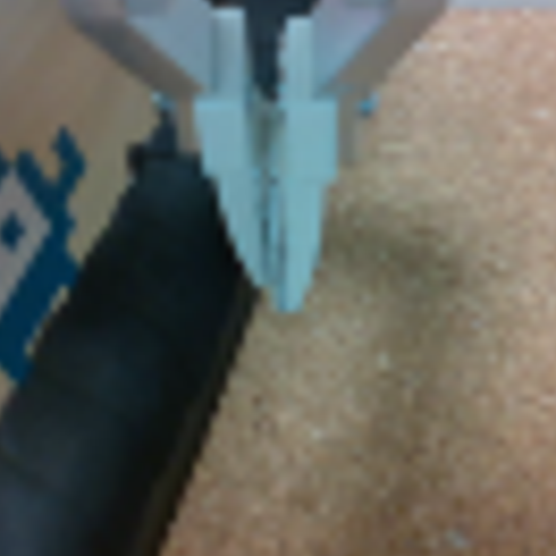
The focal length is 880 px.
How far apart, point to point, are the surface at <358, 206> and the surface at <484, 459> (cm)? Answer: 12.9
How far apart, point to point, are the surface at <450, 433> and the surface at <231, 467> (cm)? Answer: 7.9
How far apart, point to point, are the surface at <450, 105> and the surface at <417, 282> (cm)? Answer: 10.1
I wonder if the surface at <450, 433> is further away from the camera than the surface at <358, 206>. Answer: No
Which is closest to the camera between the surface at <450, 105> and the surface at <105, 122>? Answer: surface at <105, 122>
